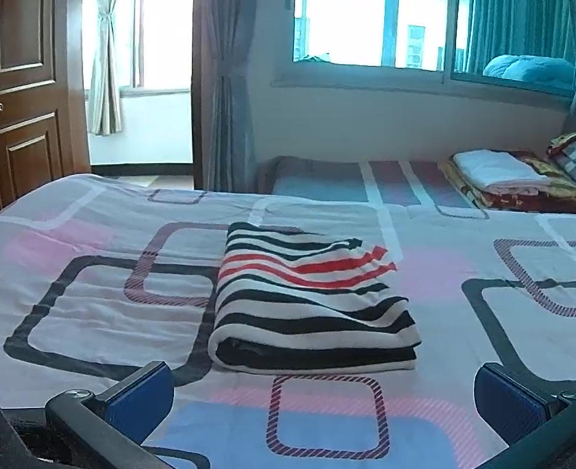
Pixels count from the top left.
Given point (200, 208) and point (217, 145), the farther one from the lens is point (217, 145).
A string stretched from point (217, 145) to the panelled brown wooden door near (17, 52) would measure 1.07 metres.
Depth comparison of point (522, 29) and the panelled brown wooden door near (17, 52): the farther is point (522, 29).
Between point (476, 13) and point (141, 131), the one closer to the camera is point (476, 13).
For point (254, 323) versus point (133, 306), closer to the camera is point (254, 323).
